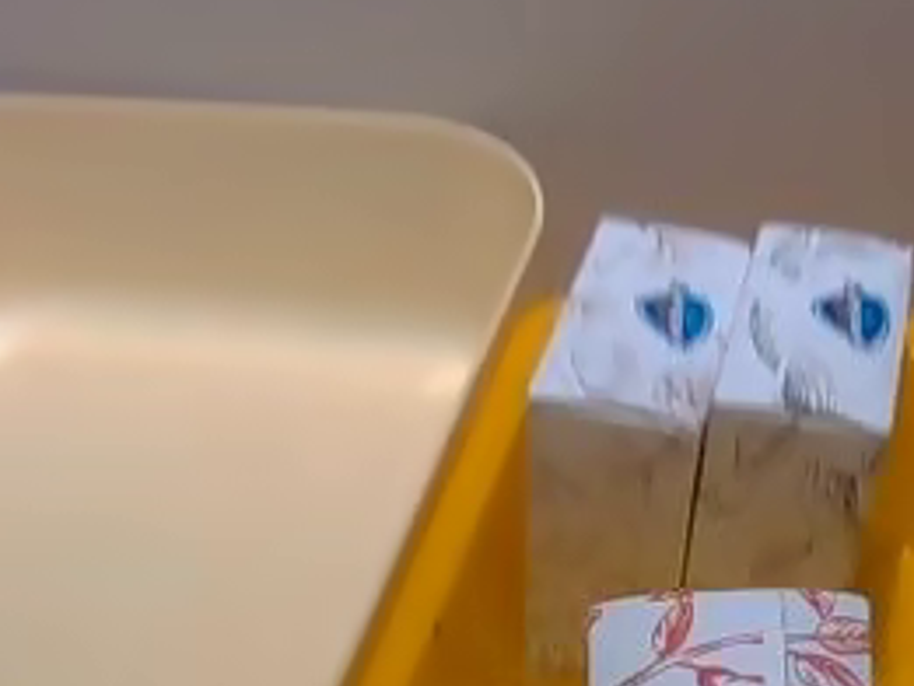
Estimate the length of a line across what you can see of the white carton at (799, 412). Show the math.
Actual size ~ 3.4 cm
Endpoints: (715, 399), (891, 428)
Size in pixels = sqrt((891 - 715)**2 + (428 - 399)**2) = 178 px
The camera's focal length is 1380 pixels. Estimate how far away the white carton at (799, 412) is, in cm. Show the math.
Depth = focal length * actual size / size in pixels = 1380 * 3.4 / 178 = 26.4 cm
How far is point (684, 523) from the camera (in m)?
0.28
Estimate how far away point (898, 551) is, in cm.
36.7
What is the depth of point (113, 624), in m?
0.37
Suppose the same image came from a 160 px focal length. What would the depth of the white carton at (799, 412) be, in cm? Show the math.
Depth = focal length * actual size / size in pixels = 160 * 3.4 / 178 = 3.1 cm
